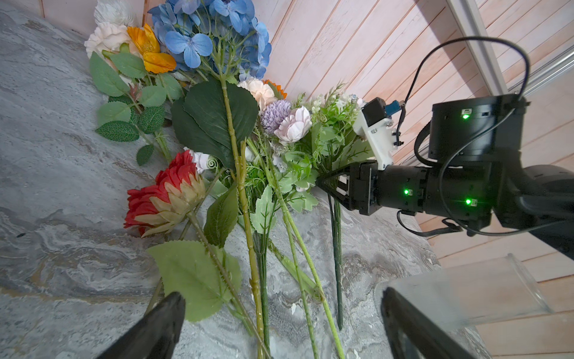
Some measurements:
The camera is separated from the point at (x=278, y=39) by 15.6 inches.
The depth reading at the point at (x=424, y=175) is 9.6 inches.
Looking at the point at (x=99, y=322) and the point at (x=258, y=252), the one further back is the point at (x=258, y=252).
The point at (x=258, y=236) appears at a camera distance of 11.1 inches.
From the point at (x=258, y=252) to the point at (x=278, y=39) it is 14.8 inches.
